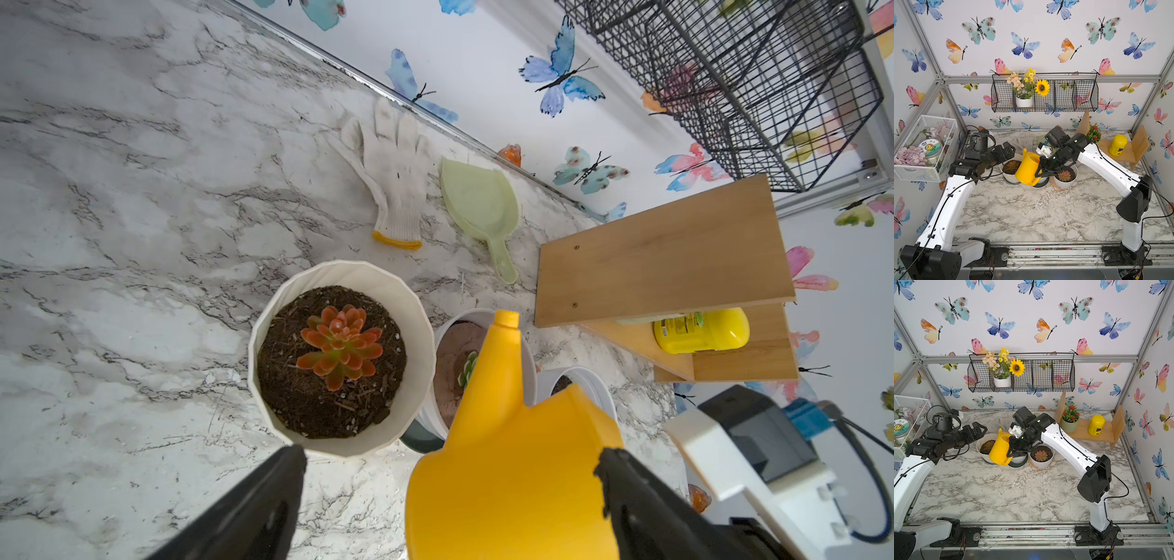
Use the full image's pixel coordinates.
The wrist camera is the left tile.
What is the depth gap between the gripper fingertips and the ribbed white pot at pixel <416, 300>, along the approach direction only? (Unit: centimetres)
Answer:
17.8
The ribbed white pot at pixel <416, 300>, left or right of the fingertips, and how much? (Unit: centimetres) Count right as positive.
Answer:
-3.1
